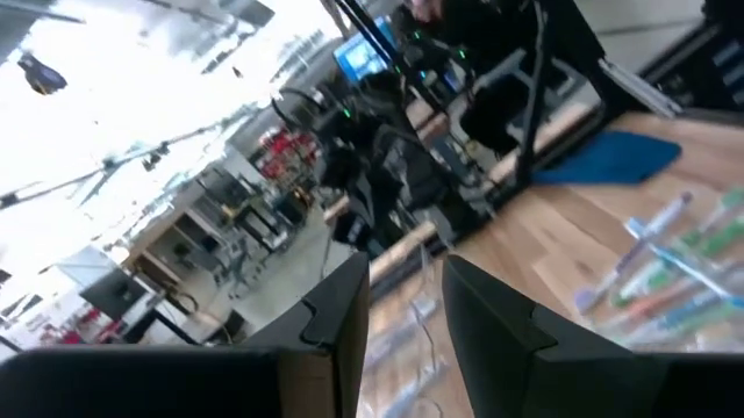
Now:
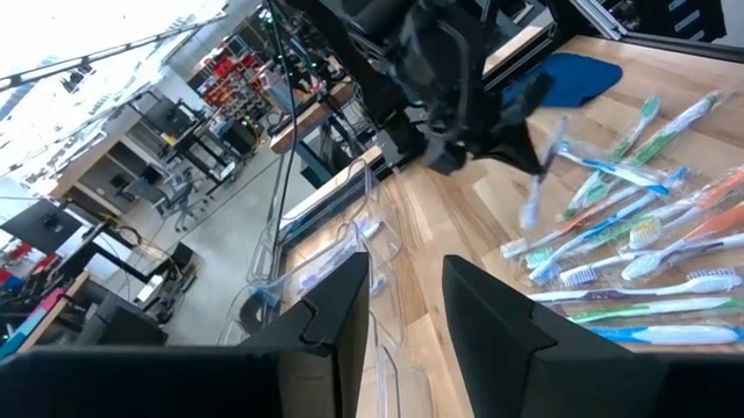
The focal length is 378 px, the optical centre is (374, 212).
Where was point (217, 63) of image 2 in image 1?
[275, 141]
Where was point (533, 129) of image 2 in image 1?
[592, 206]
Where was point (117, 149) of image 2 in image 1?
[183, 220]
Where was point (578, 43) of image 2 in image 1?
[629, 120]
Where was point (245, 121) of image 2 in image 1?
[298, 192]
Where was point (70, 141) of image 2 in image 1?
[143, 213]
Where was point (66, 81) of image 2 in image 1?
[147, 162]
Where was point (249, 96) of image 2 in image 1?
[302, 170]
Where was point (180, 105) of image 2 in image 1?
[240, 179]
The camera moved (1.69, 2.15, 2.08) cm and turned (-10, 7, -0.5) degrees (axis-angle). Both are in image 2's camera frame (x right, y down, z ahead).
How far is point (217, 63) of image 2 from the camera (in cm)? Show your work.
Match in image 1: (275, 141)
Lens distortion: small
With the camera's turn undone = (275, 141) rotated by (10, -7, 0.5) degrees = (218, 64)
Parallax in x = 218 - 217 = 1 px, too small to triangulate
Depth ≈ 524.6 cm
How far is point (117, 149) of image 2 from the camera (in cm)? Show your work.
Match in image 1: (183, 220)
Lens distortion: small
With the camera's turn undone = (183, 220) rotated by (10, -7, 0.5) degrees = (118, 150)
Parallax in x = 118 - 117 = 1 px, too small to triangulate
Depth ≈ 506.0 cm
